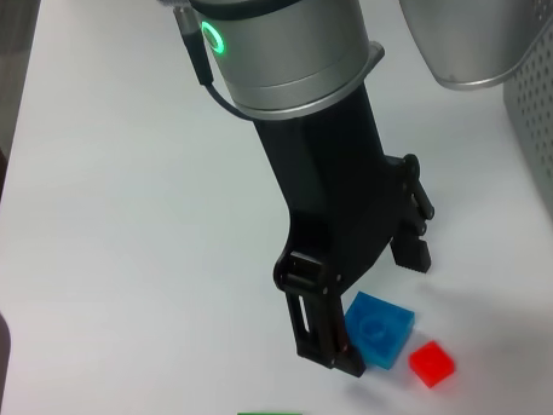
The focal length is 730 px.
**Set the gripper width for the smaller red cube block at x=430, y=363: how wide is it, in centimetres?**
1.8 centimetres

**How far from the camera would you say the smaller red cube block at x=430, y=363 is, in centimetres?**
35.3 centimetres

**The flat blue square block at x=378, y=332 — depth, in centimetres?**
36.9 centimetres

